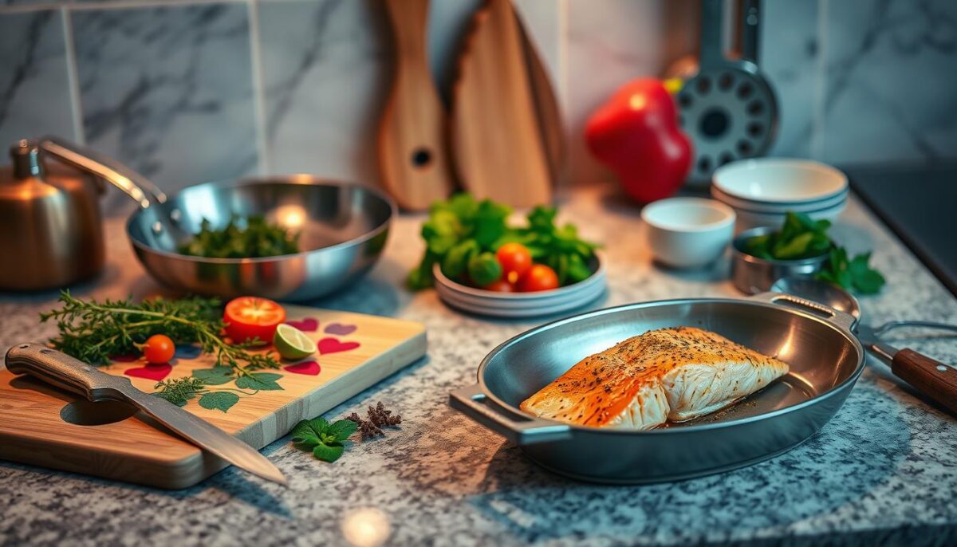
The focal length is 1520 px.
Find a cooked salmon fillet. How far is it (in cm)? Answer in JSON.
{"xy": [655, 380], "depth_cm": 113.6}
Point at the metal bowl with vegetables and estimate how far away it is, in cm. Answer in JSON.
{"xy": [247, 230], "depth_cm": 142.9}
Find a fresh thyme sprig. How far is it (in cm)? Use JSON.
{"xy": [145, 321], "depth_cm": 130.0}
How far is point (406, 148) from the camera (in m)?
1.677
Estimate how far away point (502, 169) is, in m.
1.697
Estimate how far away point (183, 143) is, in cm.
168.4
